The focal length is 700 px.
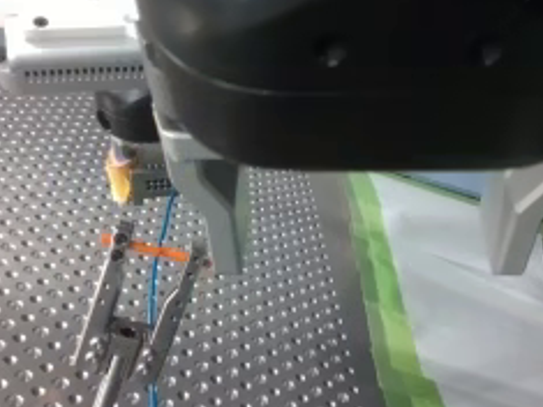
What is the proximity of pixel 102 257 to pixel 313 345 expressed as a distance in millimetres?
168

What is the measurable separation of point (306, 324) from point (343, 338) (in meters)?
0.03

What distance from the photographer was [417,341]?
1.883ft

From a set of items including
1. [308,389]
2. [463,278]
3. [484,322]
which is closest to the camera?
[308,389]

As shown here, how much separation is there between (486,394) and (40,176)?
0.40 metres

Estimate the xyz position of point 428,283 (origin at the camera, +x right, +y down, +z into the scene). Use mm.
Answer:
(155, 79, 684)

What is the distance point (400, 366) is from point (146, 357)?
0.991 feet

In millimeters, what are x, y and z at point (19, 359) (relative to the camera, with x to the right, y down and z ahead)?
(-143, 89, 410)

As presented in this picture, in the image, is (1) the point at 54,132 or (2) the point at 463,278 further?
(2) the point at 463,278

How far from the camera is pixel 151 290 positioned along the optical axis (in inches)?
19.92

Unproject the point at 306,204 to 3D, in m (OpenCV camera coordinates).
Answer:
(0.036, 0.001, 0.734)

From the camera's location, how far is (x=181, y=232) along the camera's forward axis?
599 millimetres

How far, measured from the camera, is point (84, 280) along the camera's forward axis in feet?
1.62

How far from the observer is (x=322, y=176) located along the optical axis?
0.82 meters

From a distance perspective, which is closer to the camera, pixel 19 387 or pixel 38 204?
pixel 19 387

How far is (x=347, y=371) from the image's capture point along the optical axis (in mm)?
502

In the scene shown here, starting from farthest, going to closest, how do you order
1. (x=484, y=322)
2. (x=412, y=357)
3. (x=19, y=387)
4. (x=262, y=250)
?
1. (x=484, y=322)
2. (x=262, y=250)
3. (x=412, y=357)
4. (x=19, y=387)

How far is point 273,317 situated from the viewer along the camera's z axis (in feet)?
1.74

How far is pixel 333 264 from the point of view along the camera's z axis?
638 millimetres

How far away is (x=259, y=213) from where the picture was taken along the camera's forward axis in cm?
67.8

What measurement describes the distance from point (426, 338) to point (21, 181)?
357 millimetres

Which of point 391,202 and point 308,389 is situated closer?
point 308,389

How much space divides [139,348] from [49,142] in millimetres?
438
